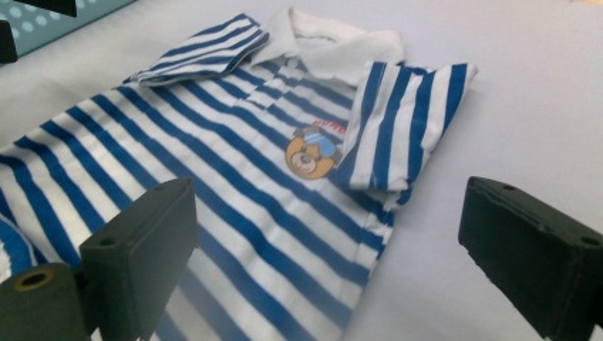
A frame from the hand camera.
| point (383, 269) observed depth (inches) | 5.8 |
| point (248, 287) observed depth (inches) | 5.7 |
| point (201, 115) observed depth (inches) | 9.1 |
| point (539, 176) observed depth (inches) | 6.5 |
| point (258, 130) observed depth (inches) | 8.3 |
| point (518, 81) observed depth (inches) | 8.4 |
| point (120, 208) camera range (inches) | 7.4 |
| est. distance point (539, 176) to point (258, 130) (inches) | 6.6 |
